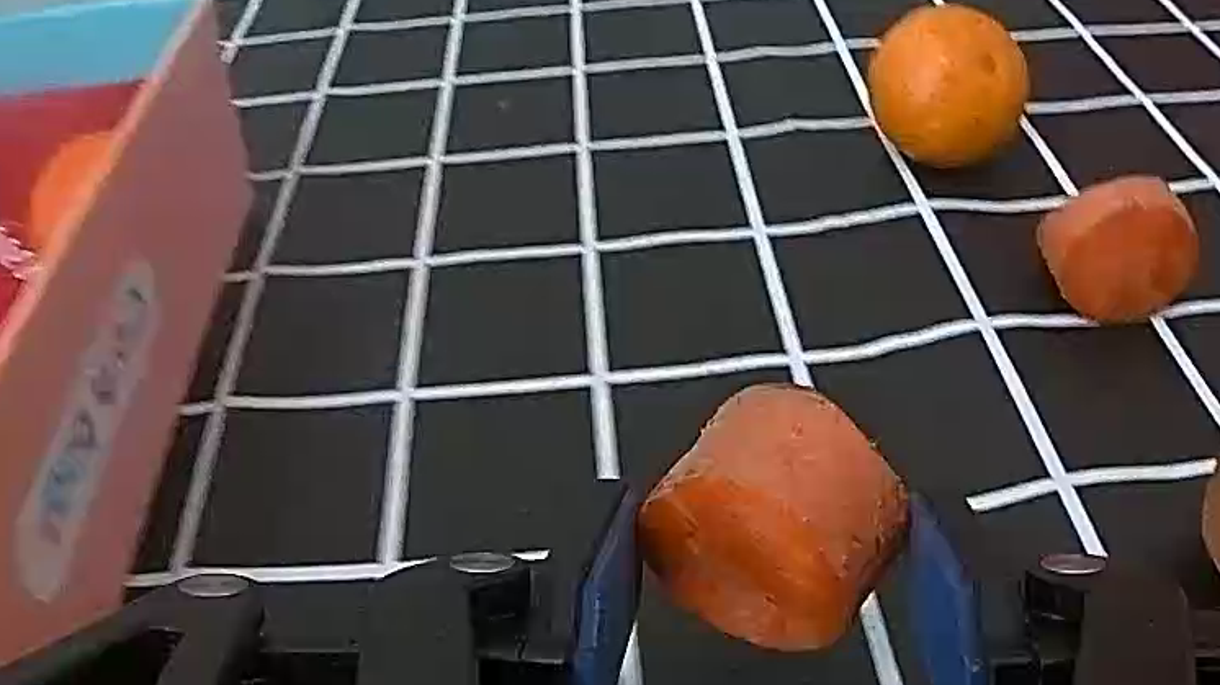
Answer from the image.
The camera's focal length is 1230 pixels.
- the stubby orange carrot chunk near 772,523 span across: 2.6 cm.
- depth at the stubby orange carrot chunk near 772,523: 13.3 cm.
